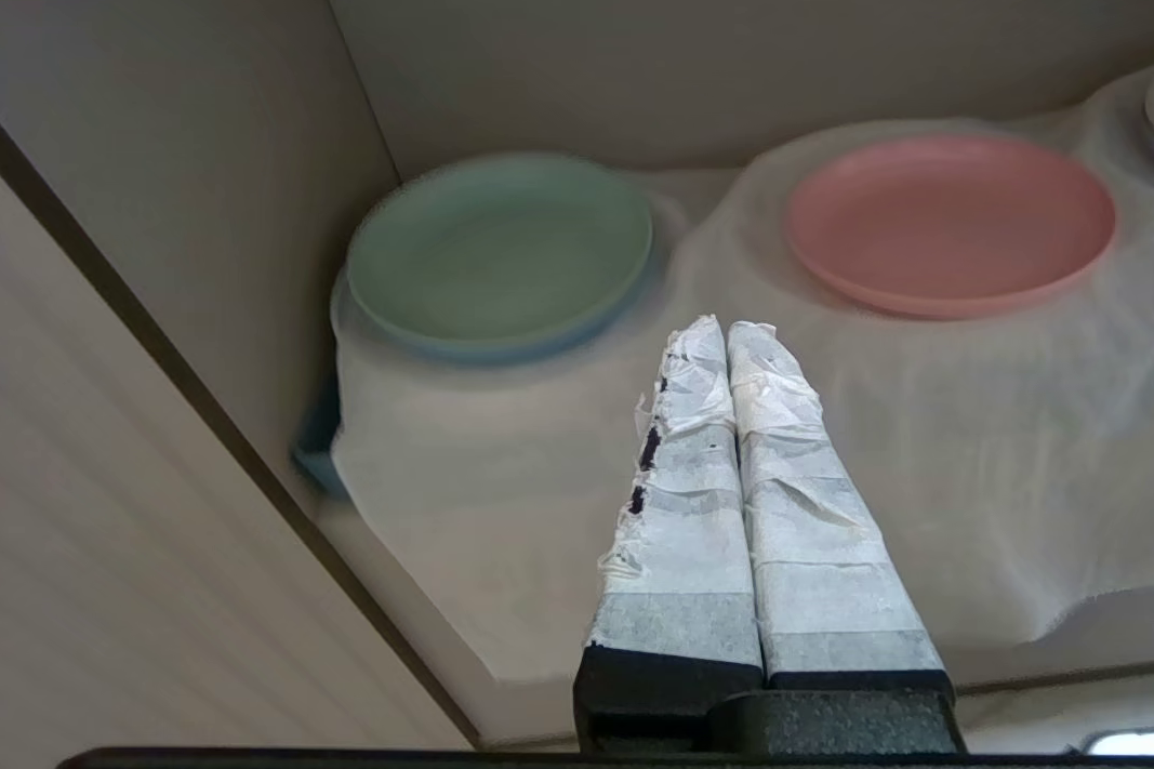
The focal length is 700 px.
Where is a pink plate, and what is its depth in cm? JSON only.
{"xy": [951, 226], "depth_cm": 45.1}
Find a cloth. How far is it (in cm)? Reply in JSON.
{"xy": [1095, 442], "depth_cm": 40.7}
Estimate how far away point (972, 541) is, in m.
0.44
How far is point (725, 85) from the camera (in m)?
0.60
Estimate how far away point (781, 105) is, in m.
0.61
